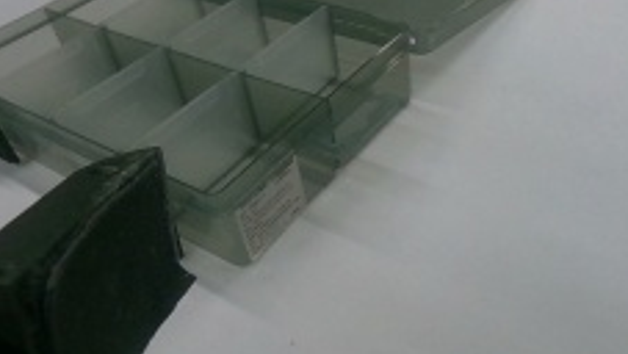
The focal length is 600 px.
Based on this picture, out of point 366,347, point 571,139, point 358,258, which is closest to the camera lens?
point 366,347

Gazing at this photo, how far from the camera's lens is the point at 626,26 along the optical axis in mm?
311

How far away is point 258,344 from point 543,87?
0.608ft

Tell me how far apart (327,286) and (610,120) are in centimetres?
15.0

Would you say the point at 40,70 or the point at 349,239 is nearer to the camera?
the point at 349,239

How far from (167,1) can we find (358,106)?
0.15 m

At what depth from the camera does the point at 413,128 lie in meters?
0.28

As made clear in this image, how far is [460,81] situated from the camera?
0.995ft

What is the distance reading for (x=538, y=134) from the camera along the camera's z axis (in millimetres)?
263

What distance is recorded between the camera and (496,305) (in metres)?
0.20

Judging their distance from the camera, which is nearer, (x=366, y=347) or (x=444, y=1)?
(x=366, y=347)

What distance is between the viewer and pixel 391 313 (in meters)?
0.21

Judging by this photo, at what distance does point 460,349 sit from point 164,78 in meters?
0.19

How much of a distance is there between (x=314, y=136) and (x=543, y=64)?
140 millimetres

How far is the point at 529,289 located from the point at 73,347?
169mm

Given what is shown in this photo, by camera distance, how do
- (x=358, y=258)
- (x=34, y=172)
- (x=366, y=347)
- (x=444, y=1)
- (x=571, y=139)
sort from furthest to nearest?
(x=444, y=1)
(x=34, y=172)
(x=571, y=139)
(x=358, y=258)
(x=366, y=347)

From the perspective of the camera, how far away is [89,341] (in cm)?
7.4

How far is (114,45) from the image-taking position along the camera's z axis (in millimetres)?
317

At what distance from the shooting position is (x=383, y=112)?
0.915 ft

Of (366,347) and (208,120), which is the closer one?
(366,347)

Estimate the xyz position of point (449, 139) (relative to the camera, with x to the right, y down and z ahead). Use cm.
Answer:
(6.2, -1.7, 27.1)

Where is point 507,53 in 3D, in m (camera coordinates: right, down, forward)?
(0.104, -0.066, 0.314)

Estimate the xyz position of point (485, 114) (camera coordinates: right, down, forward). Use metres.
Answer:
(0.082, -0.030, 0.280)
